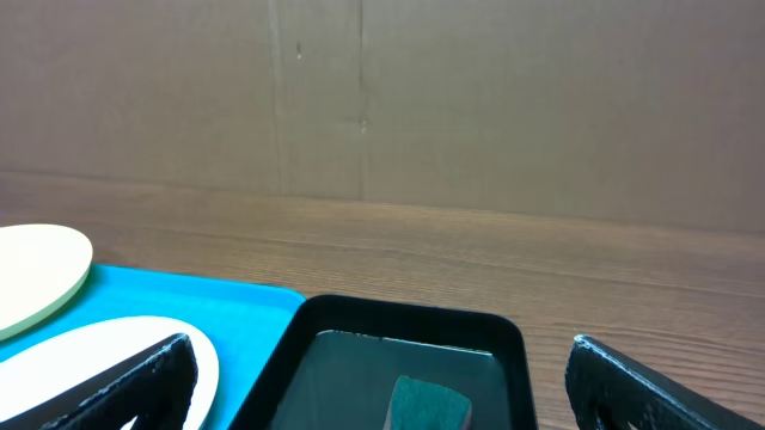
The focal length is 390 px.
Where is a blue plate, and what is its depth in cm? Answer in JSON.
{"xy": [240, 312], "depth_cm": 39.1}
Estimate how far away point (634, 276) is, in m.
0.45
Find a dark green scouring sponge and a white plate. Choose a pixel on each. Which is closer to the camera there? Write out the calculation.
Dark green scouring sponge: pixel (428, 406), depth ≈ 26.1 cm
White plate: pixel (65, 360), depth ≈ 32.3 cm
Comparison: 26.1 < 32.3
Closer: dark green scouring sponge
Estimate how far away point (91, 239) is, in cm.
53.1
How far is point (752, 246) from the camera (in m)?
0.52
